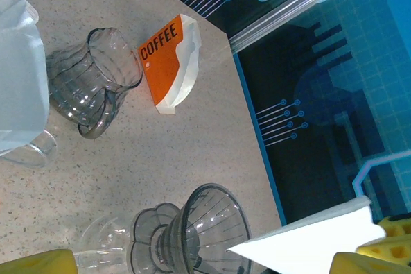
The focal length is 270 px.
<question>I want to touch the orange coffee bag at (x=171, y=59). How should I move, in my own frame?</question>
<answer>Left by 55 mm, up by 27 mm, forward by 417 mm</answer>
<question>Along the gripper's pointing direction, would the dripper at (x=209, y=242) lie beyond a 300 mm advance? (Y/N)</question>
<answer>N</answer>
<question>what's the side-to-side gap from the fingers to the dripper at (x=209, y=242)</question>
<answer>Right by 7 mm</answer>
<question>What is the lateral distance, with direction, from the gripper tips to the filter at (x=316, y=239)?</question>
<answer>Right by 91 mm</answer>
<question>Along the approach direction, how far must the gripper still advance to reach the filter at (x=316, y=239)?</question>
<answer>98 mm</answer>
